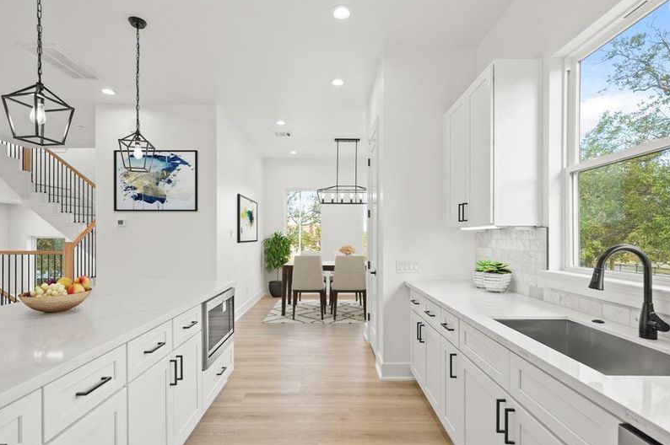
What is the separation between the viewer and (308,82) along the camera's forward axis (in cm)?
416

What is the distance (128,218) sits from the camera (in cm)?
471

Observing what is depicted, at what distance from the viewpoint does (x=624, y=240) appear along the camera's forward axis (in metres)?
1.86

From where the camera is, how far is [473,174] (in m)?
2.73

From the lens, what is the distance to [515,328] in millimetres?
1900

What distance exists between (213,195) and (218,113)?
1082mm

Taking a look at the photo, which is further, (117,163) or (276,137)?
(276,137)

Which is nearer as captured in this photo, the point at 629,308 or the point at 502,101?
the point at 629,308

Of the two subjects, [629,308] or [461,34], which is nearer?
[629,308]

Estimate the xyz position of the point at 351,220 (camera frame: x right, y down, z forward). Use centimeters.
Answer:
(35, -4, 826)

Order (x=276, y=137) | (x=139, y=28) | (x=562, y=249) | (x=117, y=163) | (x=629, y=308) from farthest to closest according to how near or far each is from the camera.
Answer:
(x=276, y=137)
(x=117, y=163)
(x=139, y=28)
(x=562, y=249)
(x=629, y=308)

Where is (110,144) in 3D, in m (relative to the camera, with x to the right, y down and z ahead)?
(-2.88, -1.00, 4.72)

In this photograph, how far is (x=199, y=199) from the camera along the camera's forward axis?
4.80 meters

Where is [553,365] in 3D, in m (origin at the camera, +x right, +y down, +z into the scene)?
(0.67, 0.44, 1.16)

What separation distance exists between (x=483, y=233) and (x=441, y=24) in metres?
1.74

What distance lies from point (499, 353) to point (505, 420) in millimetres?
247

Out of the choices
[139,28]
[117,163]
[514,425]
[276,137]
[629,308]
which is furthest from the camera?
[276,137]

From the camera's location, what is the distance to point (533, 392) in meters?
1.31

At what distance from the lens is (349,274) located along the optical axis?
18.8 ft

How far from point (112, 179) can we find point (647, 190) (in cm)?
521

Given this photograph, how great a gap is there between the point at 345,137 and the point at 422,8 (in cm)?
374

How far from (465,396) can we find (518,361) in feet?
2.14

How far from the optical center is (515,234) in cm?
275
